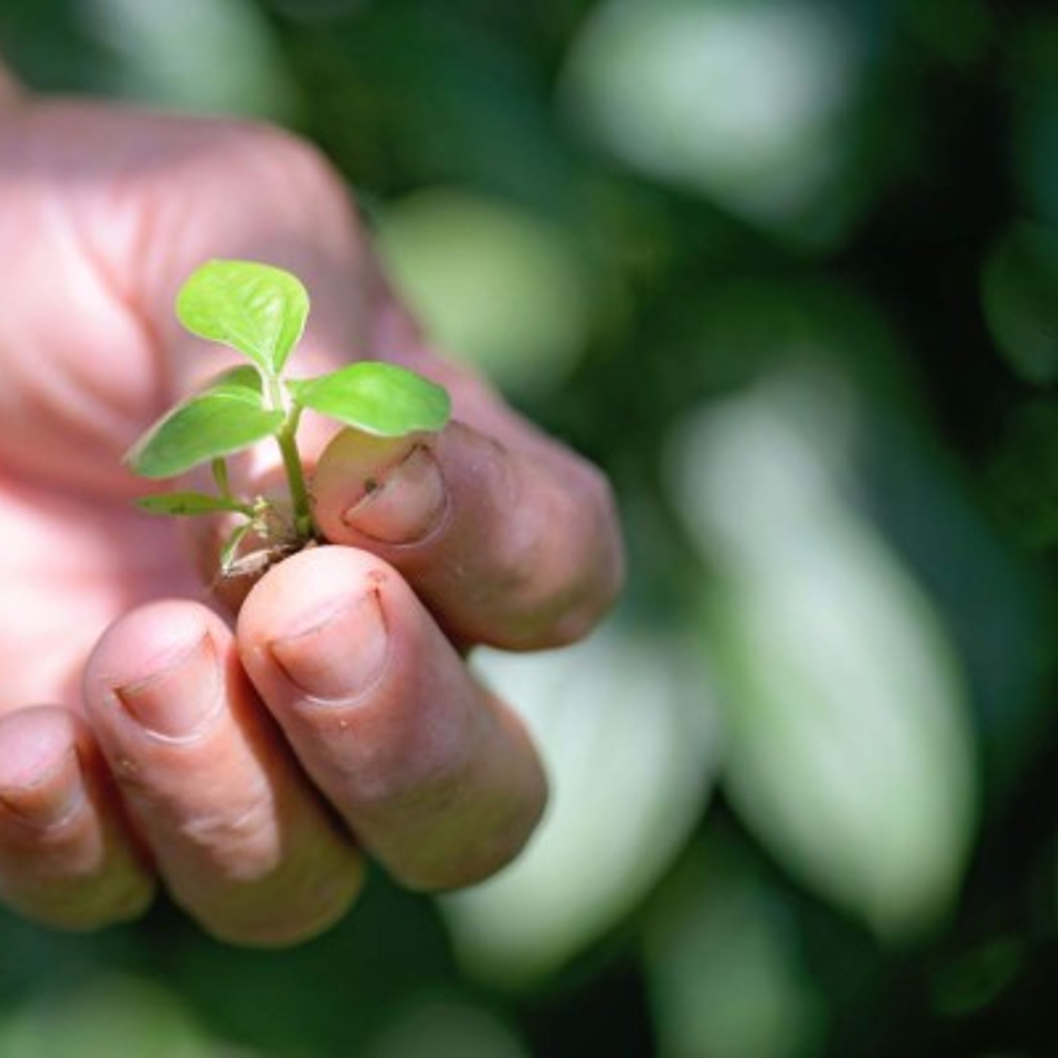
* **the blurred leaf at pixel (829, 662) depth:** 62.2 cm.
* **pixel (149, 144) distance from lens:** 57.5 cm.
* **nearest to cam (pixel (109, 890)|pixel (860, 625)):** Pixel (109, 890).
* **direct distance the tiny sprout at pixel (265, 408)–the blurred leaf at pixel (829, 662):** 21.1 cm.
